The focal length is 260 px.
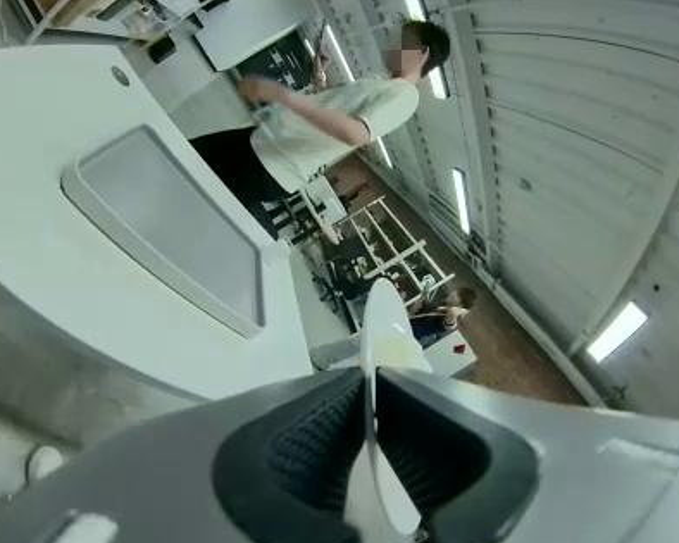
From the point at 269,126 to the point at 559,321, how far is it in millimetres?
3830

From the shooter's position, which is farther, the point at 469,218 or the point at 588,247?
the point at 469,218

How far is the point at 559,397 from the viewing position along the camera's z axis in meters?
2.52

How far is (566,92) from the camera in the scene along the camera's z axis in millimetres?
1098

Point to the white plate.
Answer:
(379, 340)

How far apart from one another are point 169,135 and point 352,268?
11.342 feet

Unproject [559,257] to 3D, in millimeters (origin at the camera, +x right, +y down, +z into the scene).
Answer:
(2282, -94, 2159)

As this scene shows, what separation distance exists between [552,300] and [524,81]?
261.8 centimetres

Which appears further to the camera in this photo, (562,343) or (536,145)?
(562,343)

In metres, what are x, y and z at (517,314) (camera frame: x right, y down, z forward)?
(2.495, 0.668, 3.175)

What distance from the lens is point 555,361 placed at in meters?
2.70

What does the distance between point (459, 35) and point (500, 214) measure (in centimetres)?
214.0

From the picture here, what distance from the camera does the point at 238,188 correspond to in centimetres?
83.6

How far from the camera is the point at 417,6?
1.38 metres

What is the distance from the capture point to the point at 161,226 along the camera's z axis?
324mm

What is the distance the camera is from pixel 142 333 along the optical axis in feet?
0.79

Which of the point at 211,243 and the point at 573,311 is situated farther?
the point at 573,311

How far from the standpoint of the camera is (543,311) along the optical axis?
117.46 inches
